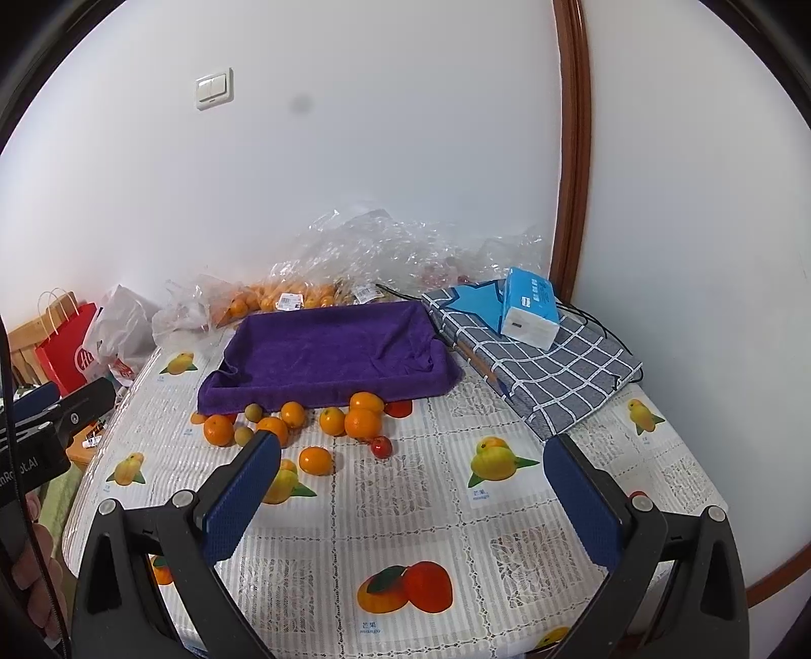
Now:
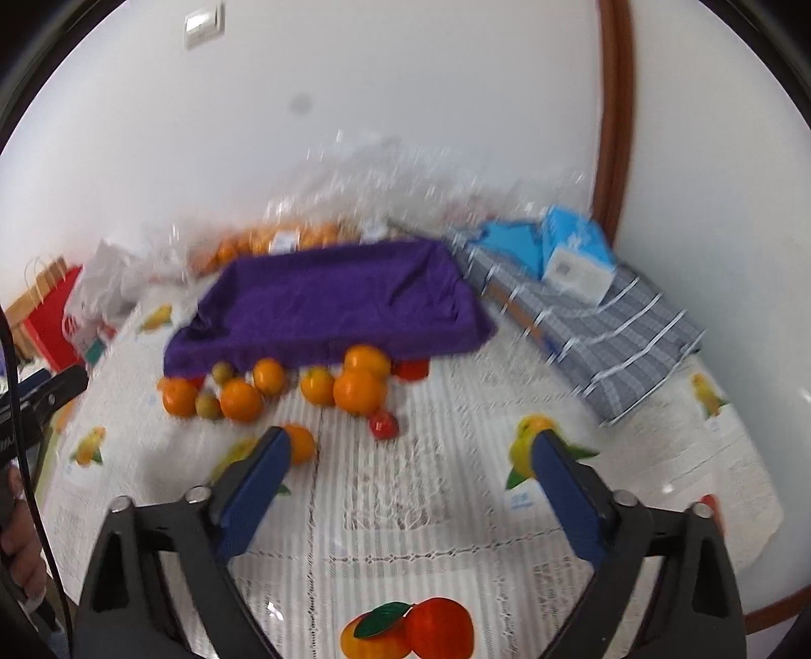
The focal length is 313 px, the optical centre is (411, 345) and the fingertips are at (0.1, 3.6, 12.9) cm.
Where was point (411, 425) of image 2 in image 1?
[400, 447]
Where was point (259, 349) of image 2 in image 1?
[281, 393]
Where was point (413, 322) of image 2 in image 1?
[399, 371]
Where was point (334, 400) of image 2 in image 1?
[345, 430]
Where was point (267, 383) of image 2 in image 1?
[293, 419]
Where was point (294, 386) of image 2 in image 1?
[312, 421]
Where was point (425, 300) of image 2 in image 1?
[407, 354]
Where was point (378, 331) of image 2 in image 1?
[373, 380]
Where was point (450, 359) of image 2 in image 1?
[427, 399]
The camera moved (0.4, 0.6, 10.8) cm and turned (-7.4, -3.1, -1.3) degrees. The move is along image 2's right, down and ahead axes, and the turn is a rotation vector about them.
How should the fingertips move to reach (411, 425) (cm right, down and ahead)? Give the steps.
Match in image 1: (400, 447)
Lens distortion: too large to triangulate
Depth: about 25.1 cm
Right of the camera: about 0.0 cm
Down from the camera: about 6.6 cm
Offset = (right, down, depth) - fingertips = (0.0, 6.6, 25.1) - (0.1, 3.6, 12.9) = (-0.1, 3.0, 12.2) cm
If I closed now, would that point be between the fingertips? no
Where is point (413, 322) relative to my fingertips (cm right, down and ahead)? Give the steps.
Match in image 1: (399, 371)
Lens distortion: small
Corrected for the turn = (399, 371) rotated by (7.4, 3.1, 1.3) degrees = (416, 330)
Disparity in y = 330 - 322 = 8 px, too small to triangulate
Depth: about 33.4 cm
Right of the camera = (x - centre x) * depth / focal length = (413 - 411) * 33.4 / 313 = 0.2 cm
Down from the camera = (y - centre y) * depth / focal length = (322 - 345) * 33.4 / 313 = -2.5 cm
Offset = (right, down, depth) - fingertips = (0.2, -2.5, 33.4) - (0.1, 3.6, 12.9) = (0.1, -6.1, 20.5) cm
If I closed now, would that point be between the fingertips? no
